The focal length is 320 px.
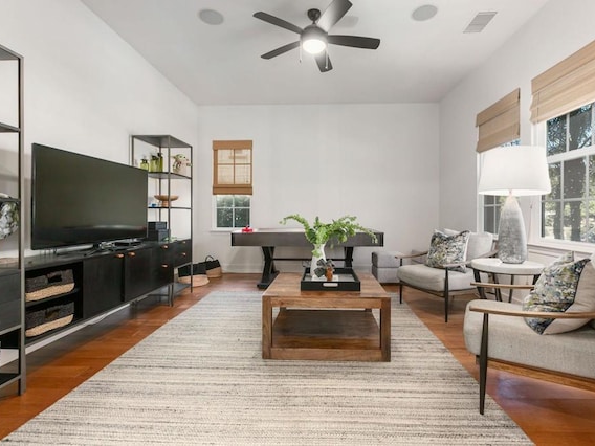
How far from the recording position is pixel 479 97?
4001 millimetres

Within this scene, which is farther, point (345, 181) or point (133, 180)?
point (345, 181)

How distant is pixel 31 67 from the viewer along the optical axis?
2.46 metres

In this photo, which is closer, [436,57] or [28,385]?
[28,385]

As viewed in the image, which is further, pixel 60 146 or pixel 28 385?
pixel 60 146

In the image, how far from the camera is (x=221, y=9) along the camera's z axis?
295 centimetres

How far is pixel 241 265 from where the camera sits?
5615 mm

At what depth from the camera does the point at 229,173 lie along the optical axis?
18.6 ft

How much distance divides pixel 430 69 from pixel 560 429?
13.2 feet

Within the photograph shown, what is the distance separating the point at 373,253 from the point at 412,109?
2.63 meters

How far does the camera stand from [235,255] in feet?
18.5

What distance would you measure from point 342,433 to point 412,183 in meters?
4.65

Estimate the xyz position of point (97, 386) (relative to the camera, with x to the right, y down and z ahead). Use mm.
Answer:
(-1170, 965, 1922)

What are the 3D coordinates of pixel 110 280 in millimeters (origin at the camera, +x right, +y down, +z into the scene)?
(-1521, 466, 2662)

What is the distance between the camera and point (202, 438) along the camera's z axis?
146cm

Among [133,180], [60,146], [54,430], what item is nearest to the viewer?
[54,430]

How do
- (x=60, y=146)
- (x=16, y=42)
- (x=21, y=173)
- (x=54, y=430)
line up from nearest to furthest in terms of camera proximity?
(x=54, y=430) → (x=21, y=173) → (x=16, y=42) → (x=60, y=146)

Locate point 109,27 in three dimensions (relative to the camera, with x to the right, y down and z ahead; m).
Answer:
(-1.91, -1.99, 3.33)

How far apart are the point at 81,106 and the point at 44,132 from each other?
518mm

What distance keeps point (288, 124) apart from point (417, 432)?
4944 mm

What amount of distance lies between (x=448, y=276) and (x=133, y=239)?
327 centimetres

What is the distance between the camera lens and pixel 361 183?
548 centimetres

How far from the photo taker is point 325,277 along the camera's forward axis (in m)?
2.51
